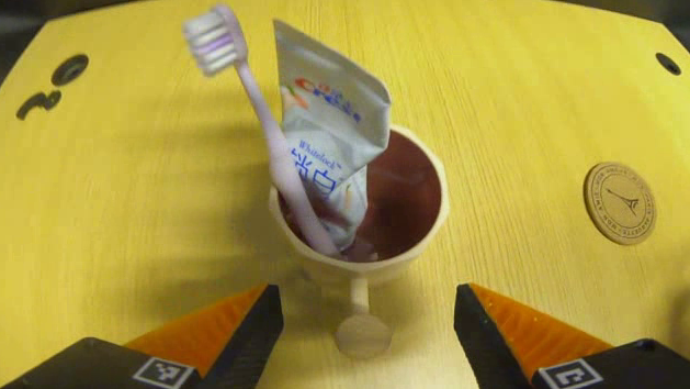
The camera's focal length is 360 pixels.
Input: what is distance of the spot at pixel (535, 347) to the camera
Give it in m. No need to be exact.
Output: Somewhere near 0.09 m.
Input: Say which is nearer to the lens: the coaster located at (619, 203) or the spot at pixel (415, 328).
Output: The spot at pixel (415, 328) is nearer the lens.
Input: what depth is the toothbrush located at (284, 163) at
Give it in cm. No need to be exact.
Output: Somewhere near 13 cm.
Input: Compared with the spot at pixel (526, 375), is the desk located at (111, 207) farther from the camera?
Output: yes
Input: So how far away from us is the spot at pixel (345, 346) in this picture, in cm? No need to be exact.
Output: 12 cm or so.
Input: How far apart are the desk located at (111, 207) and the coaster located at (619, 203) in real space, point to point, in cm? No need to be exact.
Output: approx 42 cm
